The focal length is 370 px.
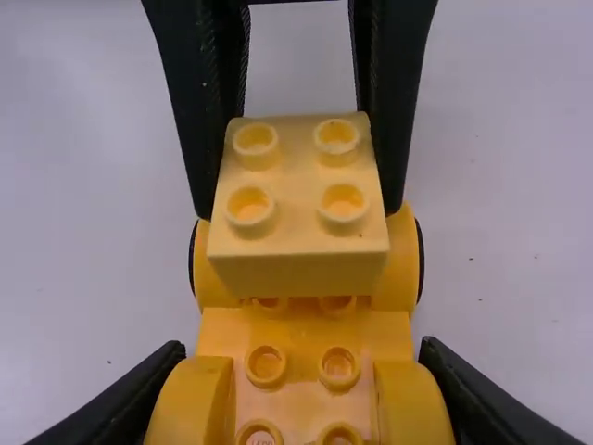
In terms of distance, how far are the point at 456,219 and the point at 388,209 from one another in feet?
0.21

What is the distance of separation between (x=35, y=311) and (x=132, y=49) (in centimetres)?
16.1

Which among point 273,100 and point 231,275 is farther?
point 273,100

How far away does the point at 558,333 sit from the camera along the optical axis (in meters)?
0.10

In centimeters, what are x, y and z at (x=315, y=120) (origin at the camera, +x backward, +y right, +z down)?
(-8.0, 0.4, -2.3)

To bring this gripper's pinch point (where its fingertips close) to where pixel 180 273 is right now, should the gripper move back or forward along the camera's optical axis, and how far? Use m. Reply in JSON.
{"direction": "forward", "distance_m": 0.027}

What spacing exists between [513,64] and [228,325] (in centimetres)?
19.4

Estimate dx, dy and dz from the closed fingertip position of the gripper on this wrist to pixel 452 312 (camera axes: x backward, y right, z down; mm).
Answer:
(-16, 47, -9)

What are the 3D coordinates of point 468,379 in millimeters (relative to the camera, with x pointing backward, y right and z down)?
(-69, 33, 29)

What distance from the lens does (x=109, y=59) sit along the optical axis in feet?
0.67

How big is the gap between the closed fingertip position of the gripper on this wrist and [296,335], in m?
0.01

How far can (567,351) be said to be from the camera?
10.2 cm

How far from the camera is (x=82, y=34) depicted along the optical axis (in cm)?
22.3

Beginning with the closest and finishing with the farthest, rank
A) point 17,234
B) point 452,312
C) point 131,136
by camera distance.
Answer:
point 452,312 → point 17,234 → point 131,136

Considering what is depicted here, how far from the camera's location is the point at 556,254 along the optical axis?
4.75 inches

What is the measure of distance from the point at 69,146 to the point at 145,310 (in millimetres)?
96

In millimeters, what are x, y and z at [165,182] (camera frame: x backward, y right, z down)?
(-147, -53, -18)

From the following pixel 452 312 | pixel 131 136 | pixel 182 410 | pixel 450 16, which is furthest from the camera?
pixel 450 16

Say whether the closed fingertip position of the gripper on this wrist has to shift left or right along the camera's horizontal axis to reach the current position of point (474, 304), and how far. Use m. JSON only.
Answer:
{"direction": "right", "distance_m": 0.054}

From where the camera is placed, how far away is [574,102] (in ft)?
0.55

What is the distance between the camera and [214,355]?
85mm

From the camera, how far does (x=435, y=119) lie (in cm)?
16.3

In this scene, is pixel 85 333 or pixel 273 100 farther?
pixel 273 100

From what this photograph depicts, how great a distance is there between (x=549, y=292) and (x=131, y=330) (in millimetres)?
131

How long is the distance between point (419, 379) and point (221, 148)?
6.2 cm

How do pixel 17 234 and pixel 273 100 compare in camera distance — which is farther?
pixel 273 100

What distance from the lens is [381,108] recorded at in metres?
0.07
